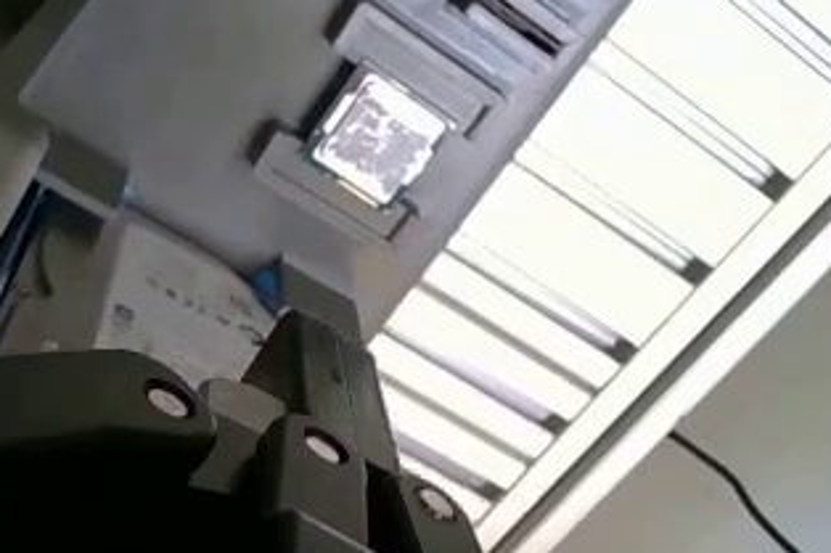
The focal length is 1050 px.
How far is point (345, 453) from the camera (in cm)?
12.2
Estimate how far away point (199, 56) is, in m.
0.33
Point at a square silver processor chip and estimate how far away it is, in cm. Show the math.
Pixel: (374, 144)
Edges: (345, 184), (410, 93)
Size in the image = sqrt((410 - 345)^2 + (184 - 93)^2) = 112 px
Physical size ≈ 3.5 cm
Depth = focal length * physical size / size in the image = 1050 * 3.5 / 112 = 32.8 cm
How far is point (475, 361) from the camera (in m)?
0.40
